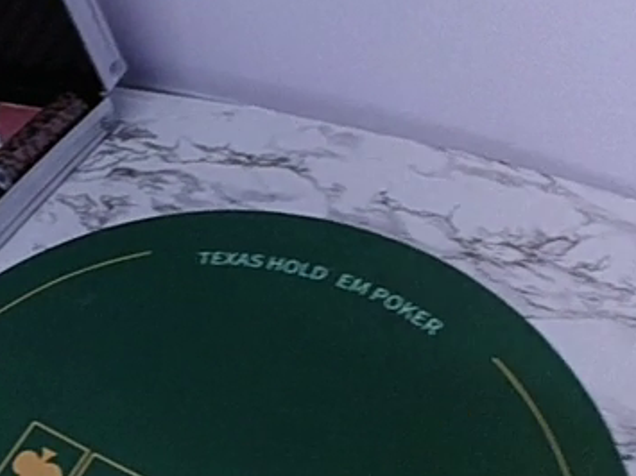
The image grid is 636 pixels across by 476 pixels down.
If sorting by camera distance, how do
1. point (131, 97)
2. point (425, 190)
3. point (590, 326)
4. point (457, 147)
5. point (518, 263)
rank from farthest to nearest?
point (131, 97)
point (457, 147)
point (425, 190)
point (518, 263)
point (590, 326)

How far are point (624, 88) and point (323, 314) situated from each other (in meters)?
0.265

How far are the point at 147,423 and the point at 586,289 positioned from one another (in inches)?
11.33

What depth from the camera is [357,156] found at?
48.4cm

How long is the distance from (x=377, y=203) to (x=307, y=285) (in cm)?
9.3

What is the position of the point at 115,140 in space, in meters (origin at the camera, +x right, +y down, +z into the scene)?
(-0.176, -0.087, 0.518)

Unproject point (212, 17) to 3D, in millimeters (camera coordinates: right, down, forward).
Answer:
(-87, -192, 507)

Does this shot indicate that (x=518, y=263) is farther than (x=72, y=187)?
No

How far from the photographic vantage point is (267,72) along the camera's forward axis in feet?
1.731

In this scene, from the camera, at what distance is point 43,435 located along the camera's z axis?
1.029ft

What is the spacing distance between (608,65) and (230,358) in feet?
1.054

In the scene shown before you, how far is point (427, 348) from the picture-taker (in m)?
0.353

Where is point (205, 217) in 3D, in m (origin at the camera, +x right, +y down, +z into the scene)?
(-0.081, -0.015, 0.438)

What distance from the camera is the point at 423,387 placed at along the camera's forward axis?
0.334m

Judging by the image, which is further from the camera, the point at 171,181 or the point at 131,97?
the point at 131,97

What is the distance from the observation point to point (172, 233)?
1.402 ft

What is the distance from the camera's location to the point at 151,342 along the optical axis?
36.0 cm

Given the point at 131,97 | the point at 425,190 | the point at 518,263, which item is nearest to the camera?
the point at 518,263

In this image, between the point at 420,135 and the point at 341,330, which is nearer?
the point at 341,330

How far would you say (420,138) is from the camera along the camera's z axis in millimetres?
507

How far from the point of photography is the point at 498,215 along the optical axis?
43.3 centimetres

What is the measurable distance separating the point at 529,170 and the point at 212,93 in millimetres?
295

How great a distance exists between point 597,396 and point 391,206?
19.5cm
